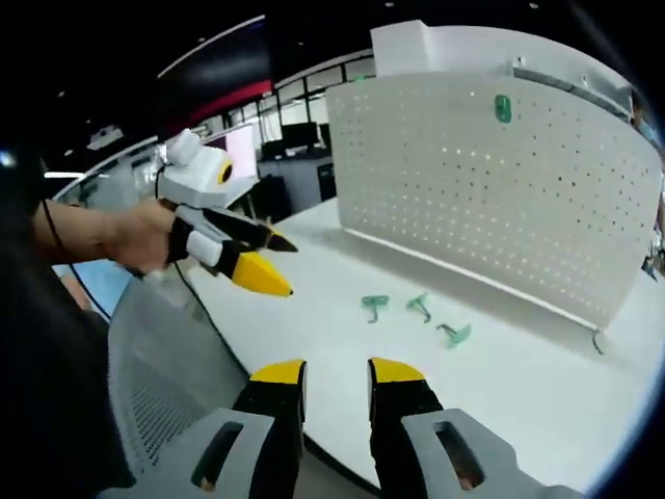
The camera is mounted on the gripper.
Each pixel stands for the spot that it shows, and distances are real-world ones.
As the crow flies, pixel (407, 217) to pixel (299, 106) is 479.5 cm.
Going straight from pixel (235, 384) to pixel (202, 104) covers 86.6 cm.
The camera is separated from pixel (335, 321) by 33.3 cm.
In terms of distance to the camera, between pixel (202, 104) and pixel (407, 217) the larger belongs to pixel (202, 104).
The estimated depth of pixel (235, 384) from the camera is 24.4 cm.
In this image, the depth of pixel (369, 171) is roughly 44.0 cm.
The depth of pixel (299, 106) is 389.8 cm.
